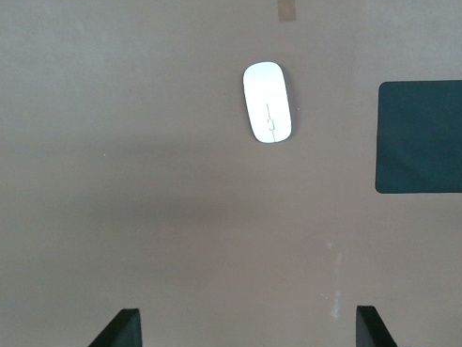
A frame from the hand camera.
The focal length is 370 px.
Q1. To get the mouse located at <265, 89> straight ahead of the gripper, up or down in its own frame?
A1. Shift up.

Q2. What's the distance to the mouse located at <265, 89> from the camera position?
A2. It's 511 mm away.

